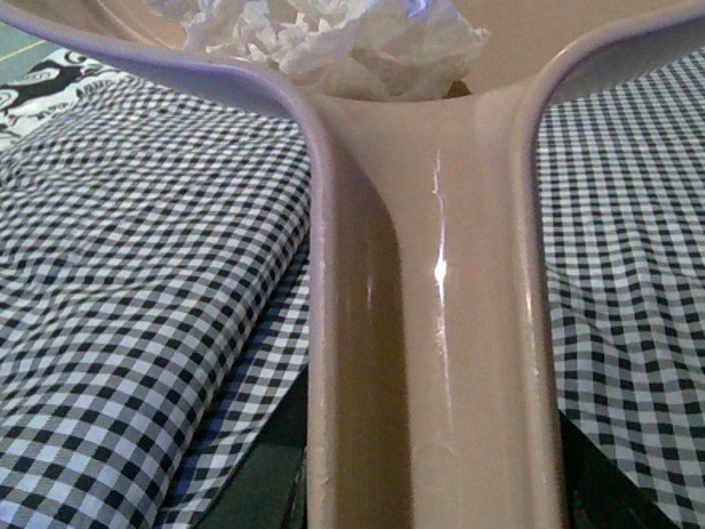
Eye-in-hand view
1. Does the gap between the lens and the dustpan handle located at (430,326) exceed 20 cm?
No.
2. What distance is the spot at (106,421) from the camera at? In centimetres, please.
46.4 cm.
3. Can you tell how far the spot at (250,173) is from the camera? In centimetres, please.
76.8 cm.
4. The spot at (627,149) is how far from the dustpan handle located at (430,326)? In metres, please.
0.835 m.
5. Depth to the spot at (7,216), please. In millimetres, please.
730 mm.
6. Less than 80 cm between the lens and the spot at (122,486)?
Yes.
